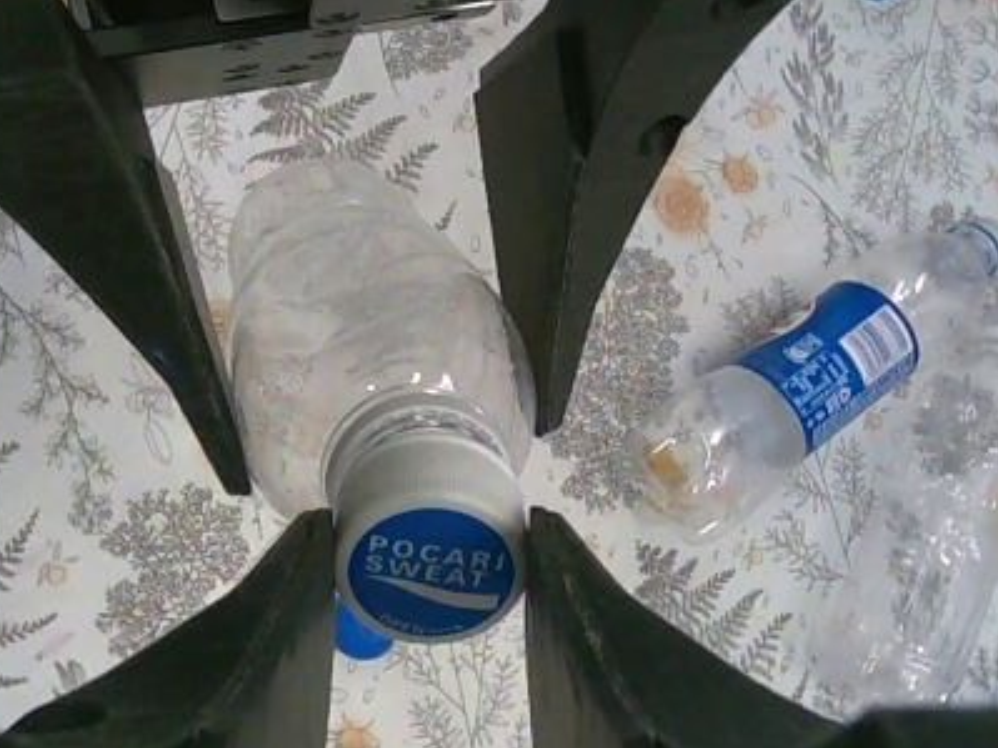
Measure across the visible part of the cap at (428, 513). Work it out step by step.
Physical size ≈ 3.2 cm
Edge pixels: (428, 431), (428, 641)
Apparent size = 641 - 431 = 210 px
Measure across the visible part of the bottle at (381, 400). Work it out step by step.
Physical size ≈ 5.7 cm
Edge pixels: (237, 404), (532, 397)
Apparent size = sqrt((532 - 237)^2 + (404 - 397)^2) = 295 px
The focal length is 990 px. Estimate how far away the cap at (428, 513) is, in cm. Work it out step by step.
Depth = focal length * physical size / apparent size = 990 * 3.2 / 210 = 15.1 cm
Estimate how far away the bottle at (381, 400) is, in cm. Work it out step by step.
Depth = focal length * physical size / apparent size = 990 * 5.7 / 295 = 19.1 cm
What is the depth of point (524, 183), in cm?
18.6
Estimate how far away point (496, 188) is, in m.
0.203
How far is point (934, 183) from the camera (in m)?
0.534
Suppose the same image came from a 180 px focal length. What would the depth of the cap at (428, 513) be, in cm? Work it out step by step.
Depth = focal length * physical size / apparent size = 180 * 3.2 / 210 = 2.7 cm
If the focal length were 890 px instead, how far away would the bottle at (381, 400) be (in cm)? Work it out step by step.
Depth = focal length * physical size / apparent size = 890 * 5.7 / 295 = 17.2 cm
